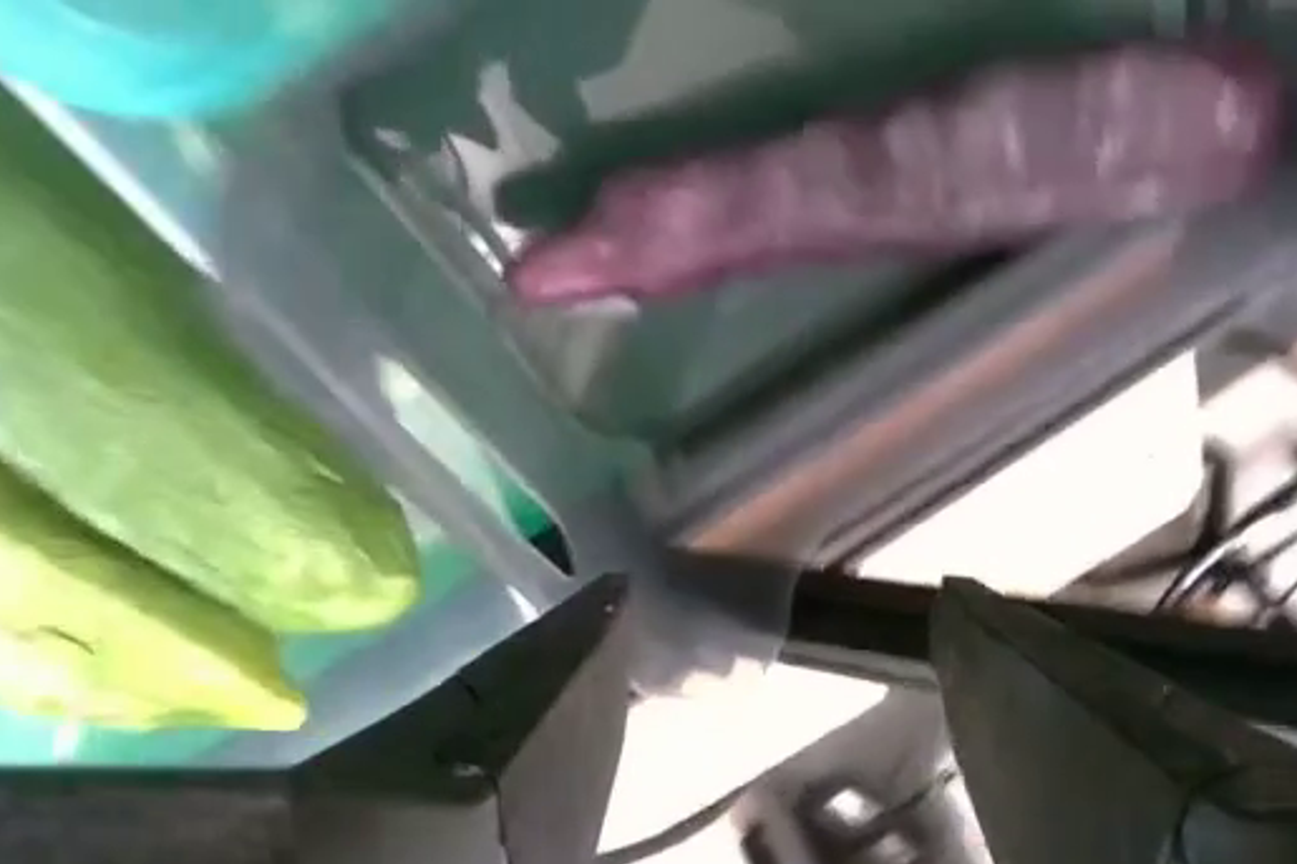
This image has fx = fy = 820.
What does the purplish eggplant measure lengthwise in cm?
15.8 centimetres
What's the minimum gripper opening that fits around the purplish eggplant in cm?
2.9 centimetres
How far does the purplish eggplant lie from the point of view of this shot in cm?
16.5 centimetres
